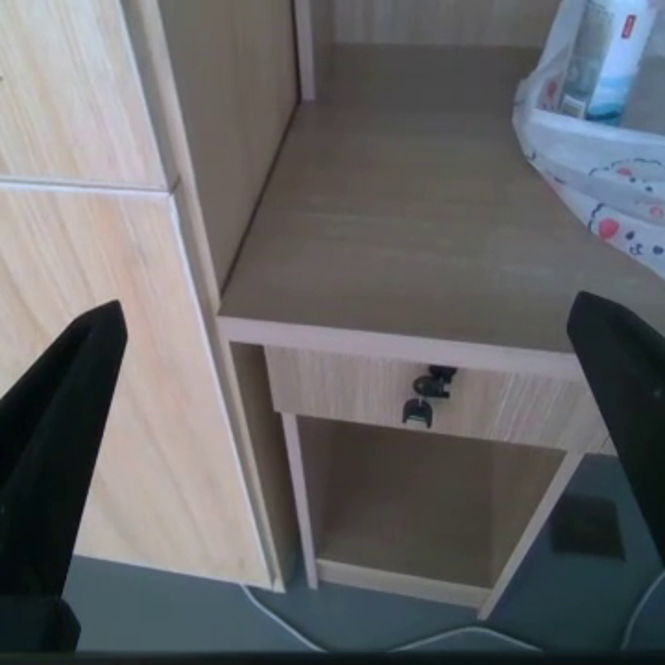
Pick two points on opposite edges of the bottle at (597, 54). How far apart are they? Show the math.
True span ~ 5.0 cm
Edges: (574, 48), (638, 66)
Apparent span = sqrt((638 - 574)**2 + (66 - 48)**2) = 66 px
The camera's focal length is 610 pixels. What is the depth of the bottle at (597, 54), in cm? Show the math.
Depth = focal length * true span / apparent span = 610 * 5.0 / 66 = 46.2 cm
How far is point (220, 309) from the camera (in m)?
0.474
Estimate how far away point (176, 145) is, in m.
0.377
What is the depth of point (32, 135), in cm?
37.3
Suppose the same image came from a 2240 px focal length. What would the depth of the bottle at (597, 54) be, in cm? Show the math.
Depth = focal length * true span / apparent span = 2240 * 5.0 / 66 = 169.7 cm
